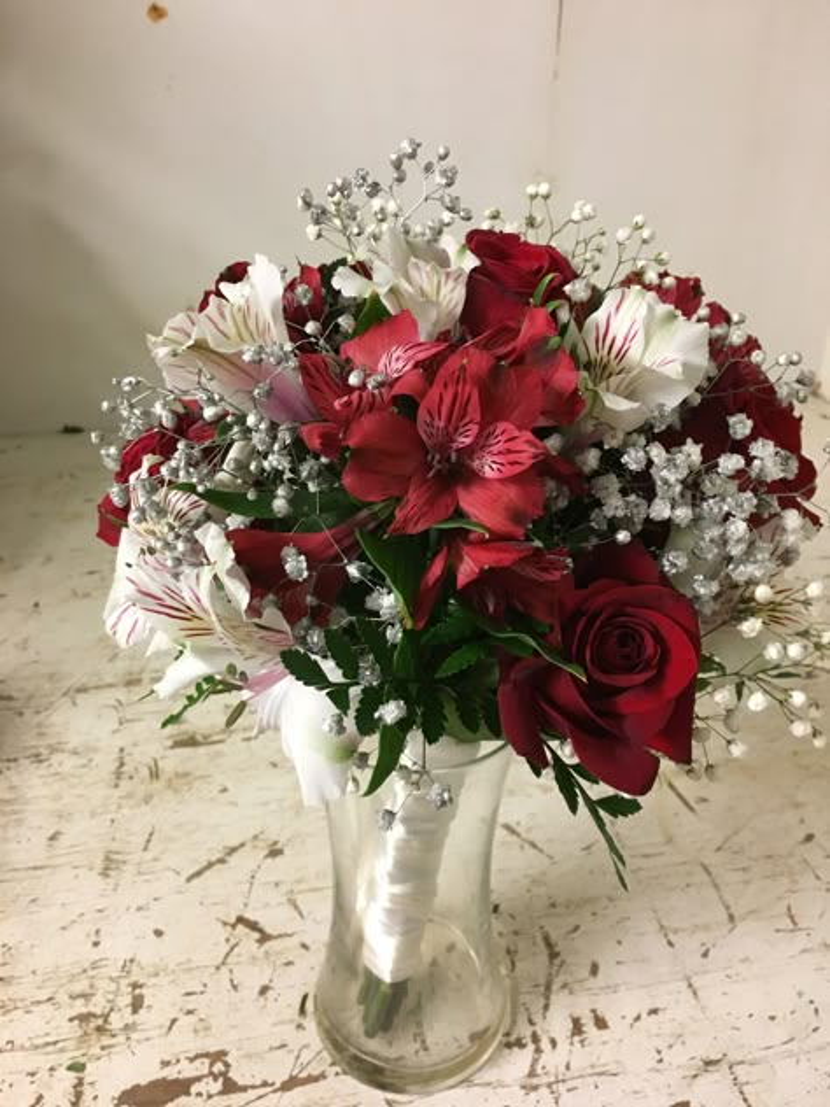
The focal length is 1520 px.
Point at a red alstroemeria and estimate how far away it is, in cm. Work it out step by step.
Position in the image: (454, 451)
Edges: (344, 482), (534, 423)
Apparent span = √((534 − 344)² + (482 − 423)²) = 199 px
True span ≈ 5.8 cm
Depth = focal length × true span ÷ apparent span = 1520 × 5.8 ÷ 199 = 44.3 cm
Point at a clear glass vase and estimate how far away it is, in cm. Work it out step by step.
Position in the image: (417, 925)
Edges: (396, 1090), (442, 740)
Apparent span = √((442 − 396)² + (1090 − 740)²) = 353 px
True span ≈ 13.9 cm
Depth = focal length × true span ÷ apparent span = 1520 × 13.9 ÷ 353 = 59.9 cm
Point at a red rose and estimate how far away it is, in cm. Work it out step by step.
Position in the image: (617, 673)
Edges: (585, 766), (645, 549)
Apparent span = √((645 − 585)² + (766 − 549)²) = 225 px
True span ≈ 6.8 cm
Depth = focal length × true span ÷ apparent span = 1520 × 6.8 ÷ 225 = 45.9 cm
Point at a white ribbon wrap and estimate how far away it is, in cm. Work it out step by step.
Position in the image: (408, 867)
Edges: (379, 978), (445, 738)
Apparent span = √((445 − 379)² + (978 − 738)²) = 249 px
True span ≈ 9.4 cm
Depth = focal length × true span ÷ apparent span = 1520 × 9.4 ÷ 249 = 57.4 cm
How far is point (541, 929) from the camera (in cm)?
66.1
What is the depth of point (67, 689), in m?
0.780
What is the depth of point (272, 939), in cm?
65.1
